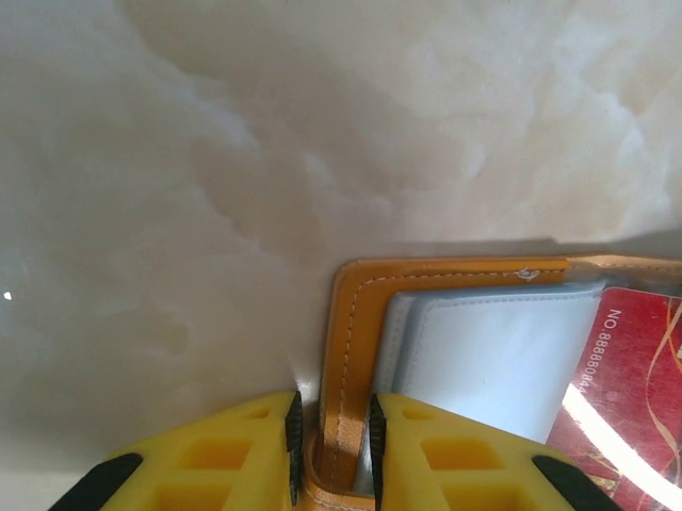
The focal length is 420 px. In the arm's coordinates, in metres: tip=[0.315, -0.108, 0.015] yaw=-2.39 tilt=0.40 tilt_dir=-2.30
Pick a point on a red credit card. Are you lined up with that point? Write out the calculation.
Red credit card: pixel (619, 421)
Where the gripper would land: (337, 411)
Offset right in the picture ~ 0.084 m
Offset up in the picture ~ -0.023 m
Picture right, in the arm's axes = (cos(yaw), sin(yaw)) = (cos(-2.39), sin(-2.39)) = (-0.731, -0.683)
Picture up, in the arm's axes = (-sin(yaw), cos(yaw)) = (0.683, -0.731)
Move = offset right * picture right + offset up * picture up = 0.084 * (-0.731, -0.683) + (-0.023) * (0.683, -0.731) = (-0.077, -0.041) m
New position = tip + move = (0.315, -0.108) + (-0.077, -0.041) = (0.238, -0.149) m
Distance to move = sqrt((-0.077)**2 + (-0.041)**2) = 0.087 m
Lined up (within 0.02 m)? 0.087 >= 0.02, so no
